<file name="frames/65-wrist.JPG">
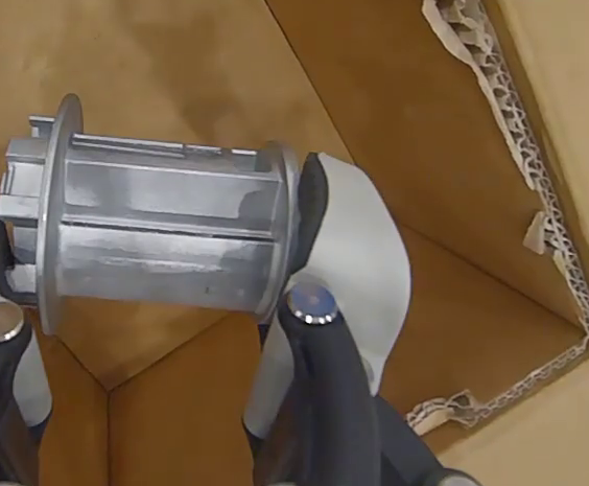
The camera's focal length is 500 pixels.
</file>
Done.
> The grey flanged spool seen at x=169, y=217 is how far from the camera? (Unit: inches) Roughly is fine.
Around 4 in.
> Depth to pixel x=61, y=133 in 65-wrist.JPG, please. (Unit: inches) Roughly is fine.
The depth is 4 in.
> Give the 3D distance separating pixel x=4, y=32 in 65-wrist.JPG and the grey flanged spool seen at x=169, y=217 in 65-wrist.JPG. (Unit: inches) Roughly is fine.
Best guess: 8 in.
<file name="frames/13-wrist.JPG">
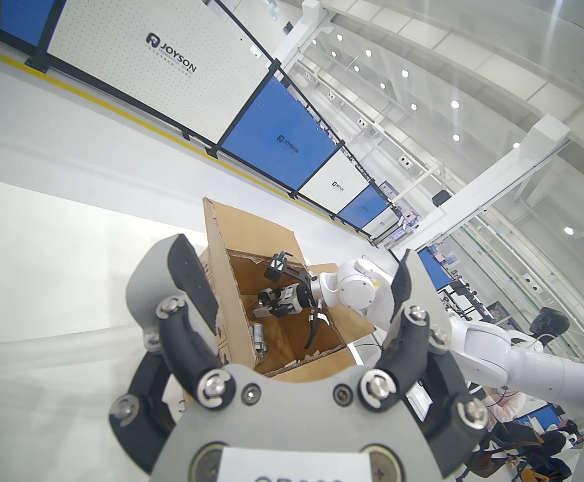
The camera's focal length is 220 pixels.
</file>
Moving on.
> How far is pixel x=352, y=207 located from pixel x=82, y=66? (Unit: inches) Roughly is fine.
Straight line: 160 in.
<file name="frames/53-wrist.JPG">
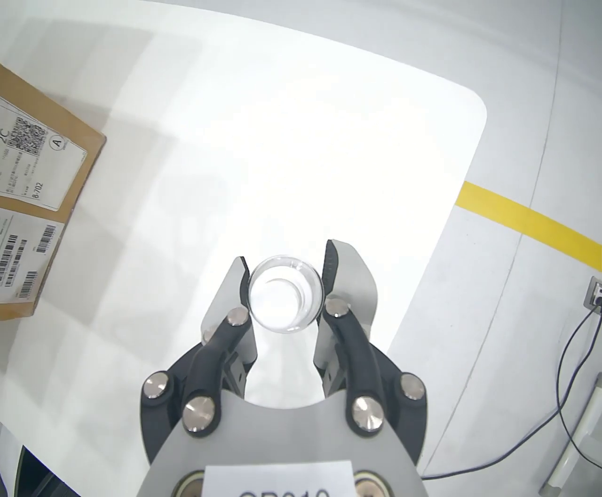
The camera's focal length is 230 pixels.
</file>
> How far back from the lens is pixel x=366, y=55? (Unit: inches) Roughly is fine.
Roughly 9 in from the viewpoint.
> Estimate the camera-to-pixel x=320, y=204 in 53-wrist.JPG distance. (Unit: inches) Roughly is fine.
Roughly 9 in from the viewpoint.
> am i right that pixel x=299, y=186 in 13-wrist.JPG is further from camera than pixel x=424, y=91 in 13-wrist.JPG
no
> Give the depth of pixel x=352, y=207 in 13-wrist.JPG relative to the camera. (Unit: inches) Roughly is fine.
173 in, roughly.
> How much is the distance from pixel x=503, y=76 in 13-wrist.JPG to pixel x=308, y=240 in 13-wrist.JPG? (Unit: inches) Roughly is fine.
About 196 in.
